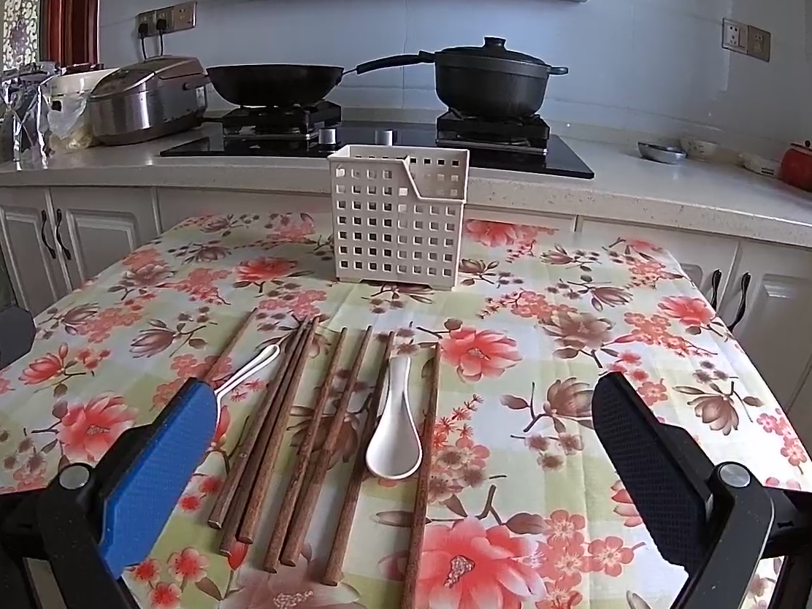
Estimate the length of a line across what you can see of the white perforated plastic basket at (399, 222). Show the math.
True span ~ 14.3 cm
Edges: (331, 211), (463, 220)
Span in pixels = sqrt((463 - 331)**2 + (220 - 211)**2) = 132 px
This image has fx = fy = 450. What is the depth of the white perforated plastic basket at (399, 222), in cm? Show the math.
Distance = focal length * true span / span in pixels = 450 * 14.3 / 132 = 48.8 cm
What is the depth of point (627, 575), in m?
0.189
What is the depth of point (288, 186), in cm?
67.7
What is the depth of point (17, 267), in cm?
97.2
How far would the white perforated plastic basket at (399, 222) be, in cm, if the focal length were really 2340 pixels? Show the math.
Distance = focal length * true span / span in pixels = 2340 * 14.3 / 132 = 253.5 cm
